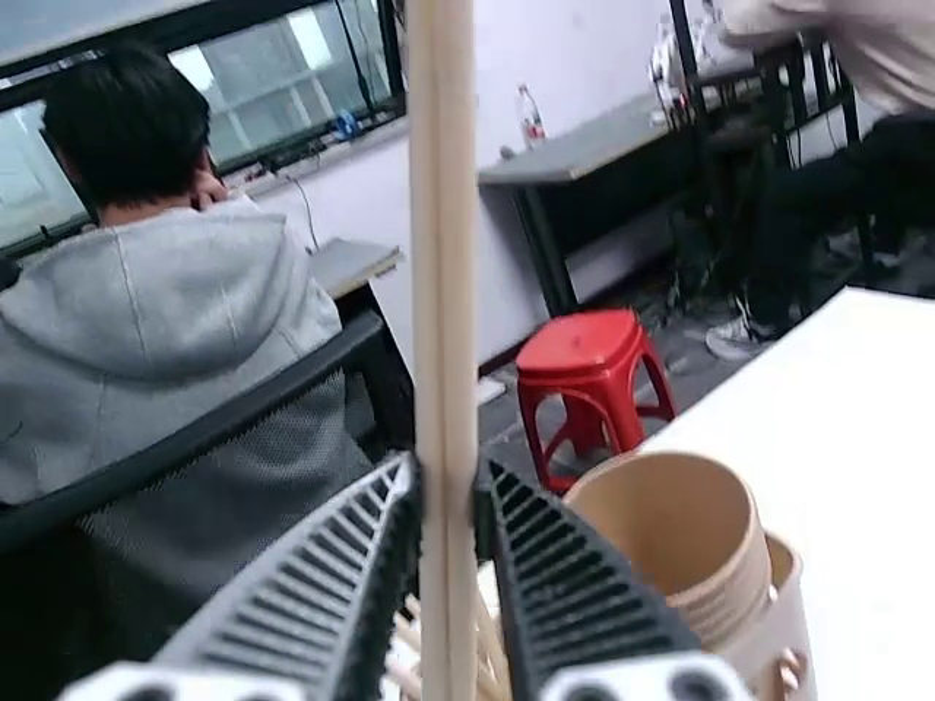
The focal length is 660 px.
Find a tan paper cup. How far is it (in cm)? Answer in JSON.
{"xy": [677, 511], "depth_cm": 27.3}
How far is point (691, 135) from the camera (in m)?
2.016
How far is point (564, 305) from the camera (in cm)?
222.2
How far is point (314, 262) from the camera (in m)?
1.905
